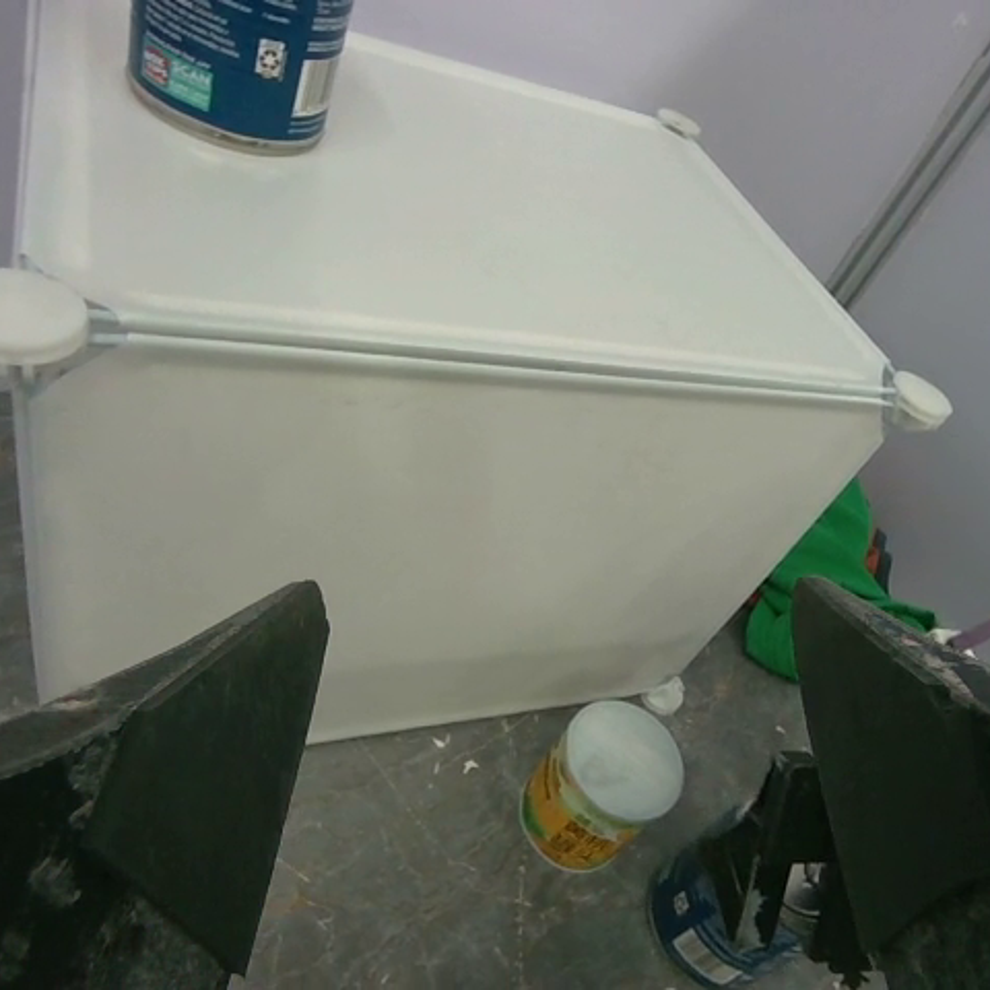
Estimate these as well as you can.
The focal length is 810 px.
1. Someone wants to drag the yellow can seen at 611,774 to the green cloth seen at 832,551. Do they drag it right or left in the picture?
right
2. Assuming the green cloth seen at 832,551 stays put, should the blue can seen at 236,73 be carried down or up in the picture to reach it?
down
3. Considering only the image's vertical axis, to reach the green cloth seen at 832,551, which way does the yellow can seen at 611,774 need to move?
up
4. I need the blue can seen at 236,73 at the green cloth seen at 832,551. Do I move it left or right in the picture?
right
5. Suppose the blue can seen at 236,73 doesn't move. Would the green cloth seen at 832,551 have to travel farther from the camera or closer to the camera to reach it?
closer
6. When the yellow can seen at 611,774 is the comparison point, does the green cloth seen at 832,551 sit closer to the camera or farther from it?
farther
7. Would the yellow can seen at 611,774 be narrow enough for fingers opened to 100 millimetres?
Yep
